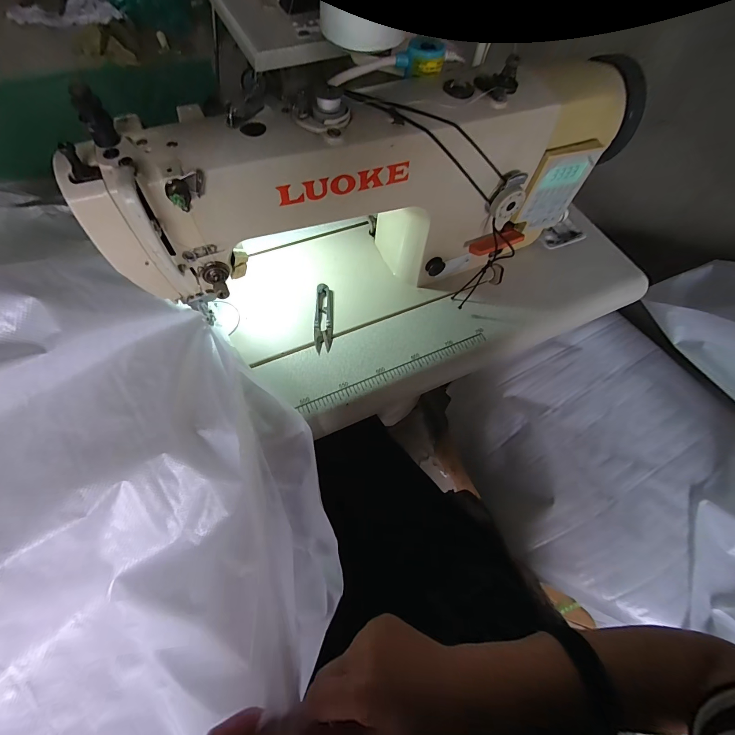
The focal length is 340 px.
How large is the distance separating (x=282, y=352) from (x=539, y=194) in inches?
14.79

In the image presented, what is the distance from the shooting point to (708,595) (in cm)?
52.0

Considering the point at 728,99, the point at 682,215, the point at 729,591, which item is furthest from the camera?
the point at 682,215

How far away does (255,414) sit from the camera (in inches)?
15.34

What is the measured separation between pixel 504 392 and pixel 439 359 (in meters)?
0.266

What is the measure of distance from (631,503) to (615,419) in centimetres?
15.1

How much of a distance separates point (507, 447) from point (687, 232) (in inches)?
21.73

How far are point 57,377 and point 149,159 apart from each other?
234mm

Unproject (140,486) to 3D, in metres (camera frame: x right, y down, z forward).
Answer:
(-0.222, 0.117, 0.335)

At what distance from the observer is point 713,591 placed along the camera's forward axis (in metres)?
0.521

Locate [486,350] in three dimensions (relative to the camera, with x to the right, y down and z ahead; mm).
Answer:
(162, -23, 467)

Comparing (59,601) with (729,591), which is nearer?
(59,601)

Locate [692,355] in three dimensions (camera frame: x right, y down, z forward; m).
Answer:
(0.510, -0.019, 0.537)

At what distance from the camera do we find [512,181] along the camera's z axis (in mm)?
372

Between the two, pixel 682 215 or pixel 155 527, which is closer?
pixel 155 527

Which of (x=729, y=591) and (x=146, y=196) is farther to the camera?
(x=729, y=591)

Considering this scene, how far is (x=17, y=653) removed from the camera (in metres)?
0.305

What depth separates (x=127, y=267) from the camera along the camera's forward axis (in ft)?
1.015

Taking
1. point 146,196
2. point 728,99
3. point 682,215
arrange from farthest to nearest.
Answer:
point 682,215 > point 728,99 > point 146,196

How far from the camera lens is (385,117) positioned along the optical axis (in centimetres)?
30.4

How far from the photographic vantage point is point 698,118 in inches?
24.14

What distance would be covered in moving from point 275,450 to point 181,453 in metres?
0.095

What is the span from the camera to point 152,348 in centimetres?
40.3
